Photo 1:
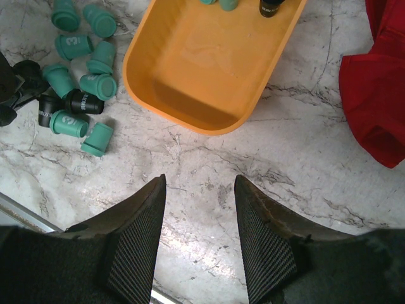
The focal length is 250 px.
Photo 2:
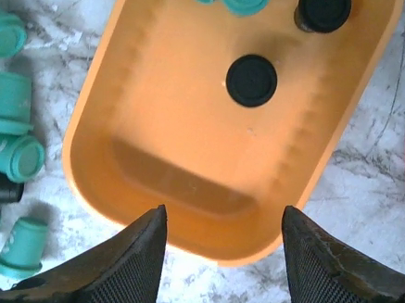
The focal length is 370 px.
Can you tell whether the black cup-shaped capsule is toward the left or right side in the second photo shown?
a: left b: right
b: right

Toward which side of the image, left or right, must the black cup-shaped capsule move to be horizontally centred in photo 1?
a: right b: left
a: right

